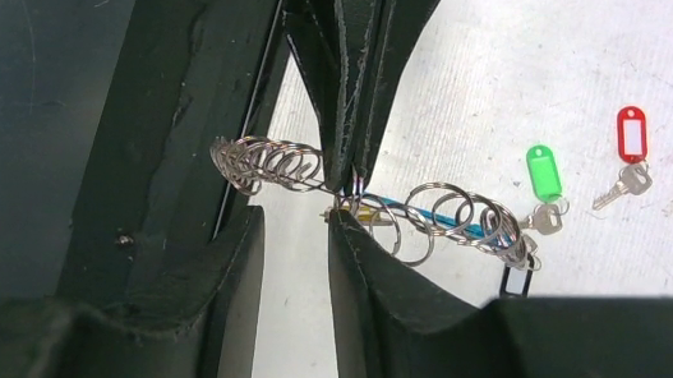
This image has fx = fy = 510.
<question>Which way must you shift to be aligned with the coil: left or right?</question>
<answer>left</answer>
<question>The coil: how far in front of the fingers, along the direction the hand points? A rough figure will do.</question>
<answer>48 mm</answer>
<question>How far is it from the fingertips to the green tag? A rough figure will do.</question>
<answer>346 mm</answer>
<question>how much to nudge the hand left or right for the red-tagged key
A rough figure will do.</question>
<answer>right 282 mm</answer>
<question>Project the fingertip-to-red-tagged key vector onto the approach axis: how long is it? A rough figure will do.</question>
<answer>199 mm</answer>
